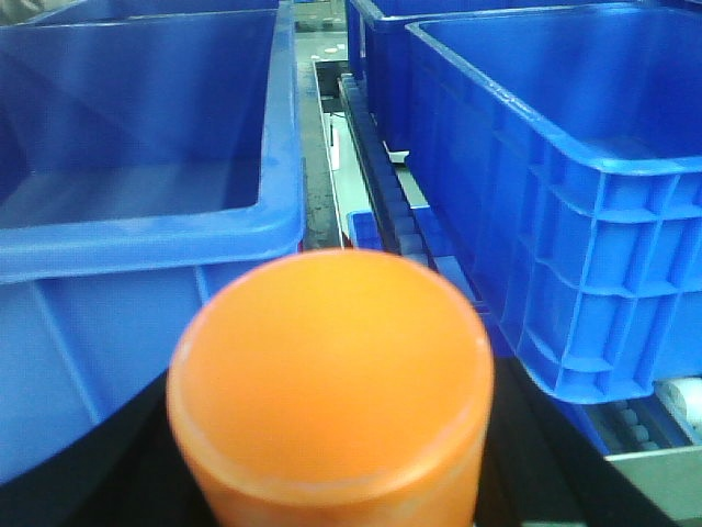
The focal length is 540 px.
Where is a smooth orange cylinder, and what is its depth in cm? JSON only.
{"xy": [328, 351], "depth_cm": 7.9}
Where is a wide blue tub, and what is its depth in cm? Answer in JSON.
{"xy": [143, 235], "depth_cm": 19.4}
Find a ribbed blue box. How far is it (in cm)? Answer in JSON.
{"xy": [593, 242], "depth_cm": 26.7}
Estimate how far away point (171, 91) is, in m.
0.607
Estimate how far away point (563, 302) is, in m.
0.301
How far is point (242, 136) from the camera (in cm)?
64.0
